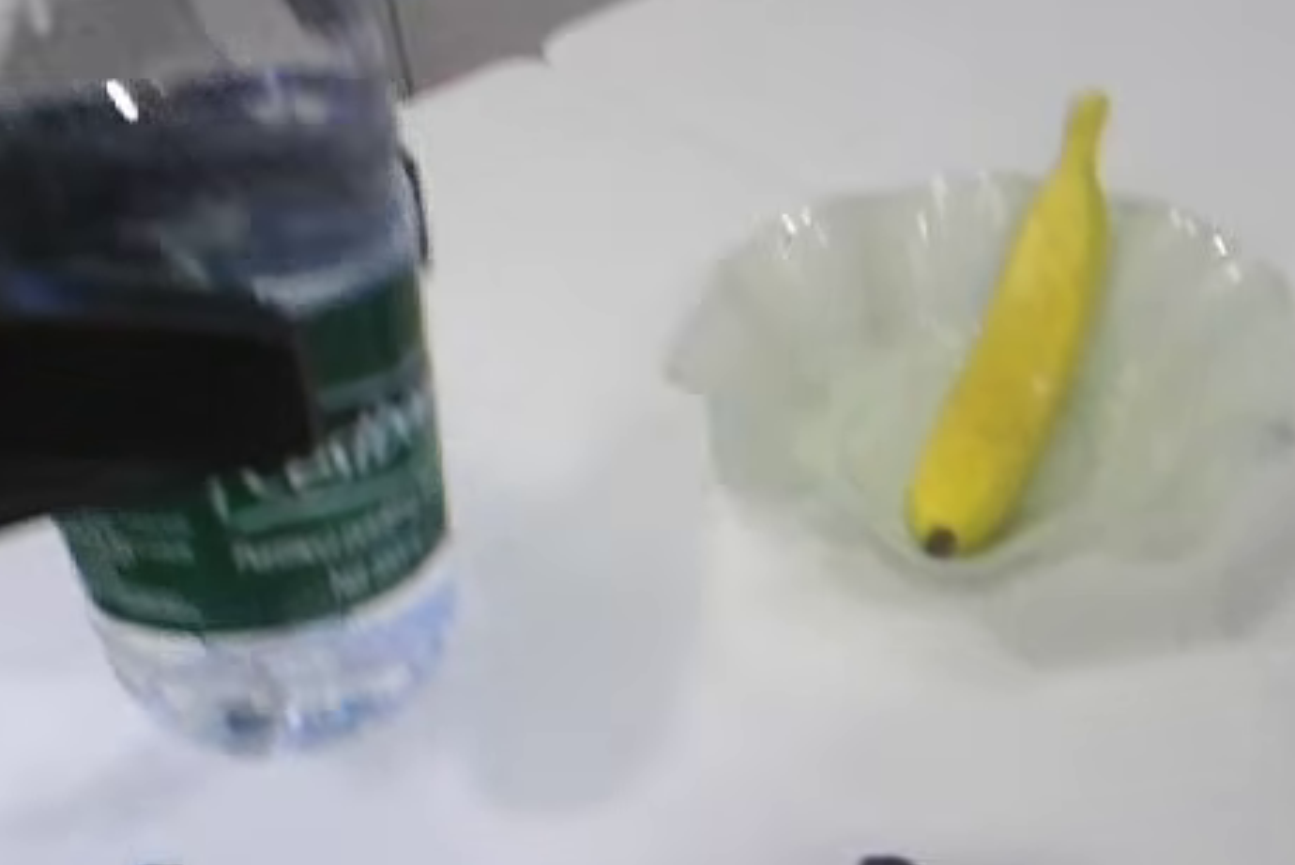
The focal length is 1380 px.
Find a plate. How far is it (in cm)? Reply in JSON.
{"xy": [831, 342], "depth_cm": 59.2}
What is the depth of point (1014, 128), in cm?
70.7
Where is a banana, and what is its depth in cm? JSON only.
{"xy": [1006, 328], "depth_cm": 54.0}
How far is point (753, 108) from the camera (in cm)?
76.4
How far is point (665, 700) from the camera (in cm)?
48.1
